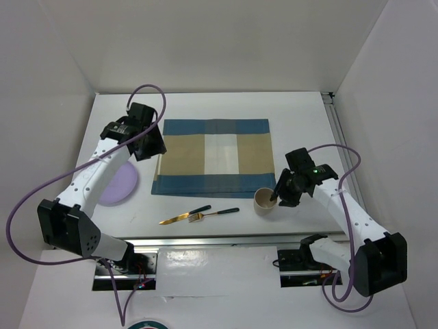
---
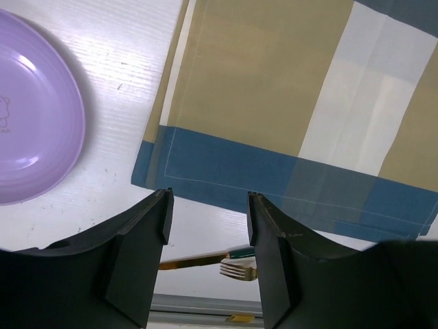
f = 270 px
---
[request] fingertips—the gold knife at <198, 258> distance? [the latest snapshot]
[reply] around 26.0 cm
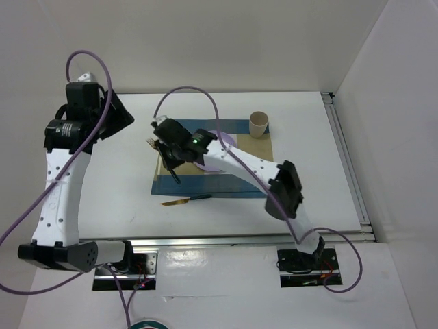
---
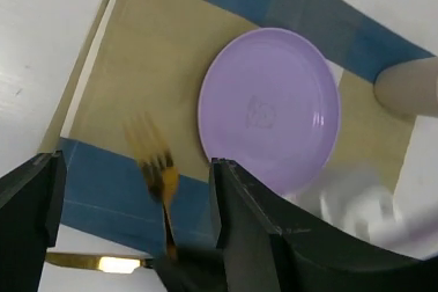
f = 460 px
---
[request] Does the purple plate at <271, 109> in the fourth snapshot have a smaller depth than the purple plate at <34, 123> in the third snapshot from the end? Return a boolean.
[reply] false
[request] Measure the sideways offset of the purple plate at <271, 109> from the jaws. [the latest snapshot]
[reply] 14.8 cm right
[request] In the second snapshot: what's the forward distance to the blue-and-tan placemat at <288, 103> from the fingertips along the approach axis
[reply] around 19.5 cm
